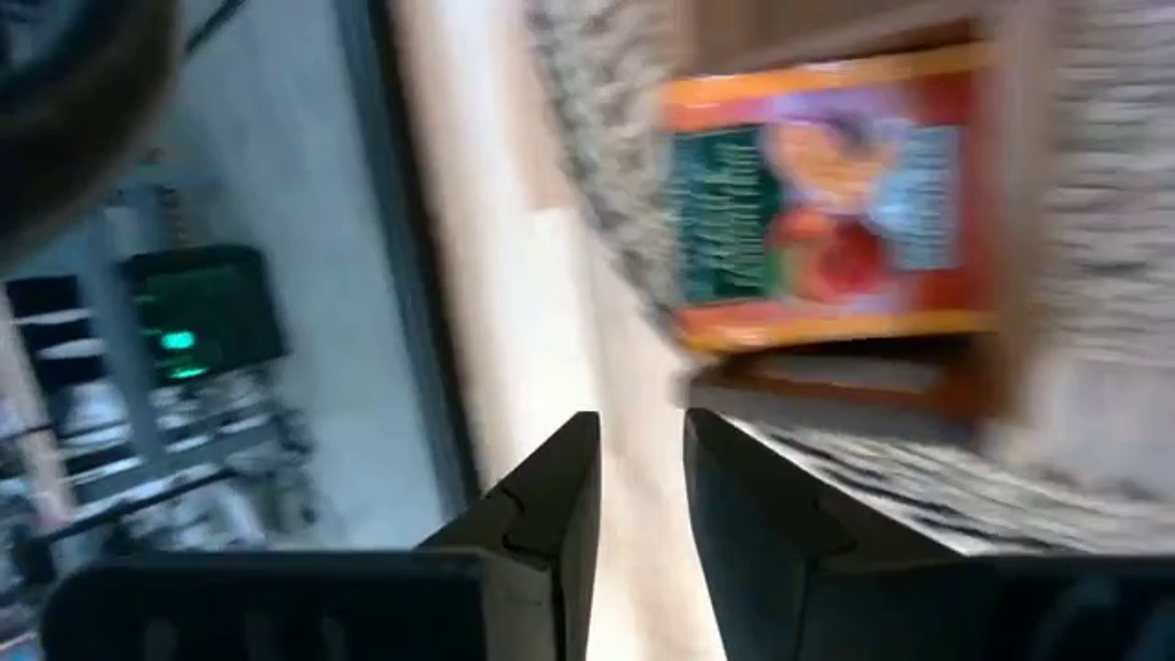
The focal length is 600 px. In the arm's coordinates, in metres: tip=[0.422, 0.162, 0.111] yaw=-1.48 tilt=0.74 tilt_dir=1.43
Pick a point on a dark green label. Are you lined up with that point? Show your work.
Dark green label: at (727, 190)
Spot straight below the gripper: (760, 387)
Gap right in the image ~ -0.014 m
Gap up in the image ~ 0.047 m
Image right, in the arm's axes = (cos(yaw), sin(yaw)) = (cos(-1.48), sin(-1.48)) = (0.091, -0.996)
Image up, in the arm's axes = (-sin(yaw), cos(yaw)) = (0.996, 0.091)
Move = gap right * image right + gap up * image up = -0.014 * (0.091, -0.996) + 0.047 * (0.996, 0.091) = (0.046, 0.018) m
Target = tip + move = (0.422, 0.162) + (0.046, 0.018) = (0.468, 0.180) m
Distance to move = sqrt(0.046**2 + 0.018**2) = 0.049 m
Lined up (within 0.02 m)? 0.049 >= 0.02, so no
